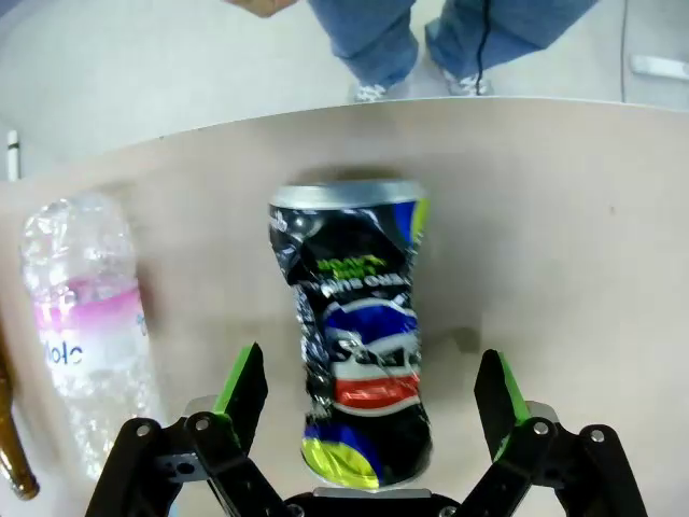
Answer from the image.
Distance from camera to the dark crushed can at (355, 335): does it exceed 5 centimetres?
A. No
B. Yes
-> B. Yes
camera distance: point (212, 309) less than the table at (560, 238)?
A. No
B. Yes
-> A. No
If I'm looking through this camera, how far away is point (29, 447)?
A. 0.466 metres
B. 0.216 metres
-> B. 0.216 metres
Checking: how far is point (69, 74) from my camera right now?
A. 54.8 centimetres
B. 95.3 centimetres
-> B. 95.3 centimetres
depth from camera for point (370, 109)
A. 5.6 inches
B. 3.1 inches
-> A. 5.6 inches
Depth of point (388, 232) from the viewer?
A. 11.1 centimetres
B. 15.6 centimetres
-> A. 11.1 centimetres
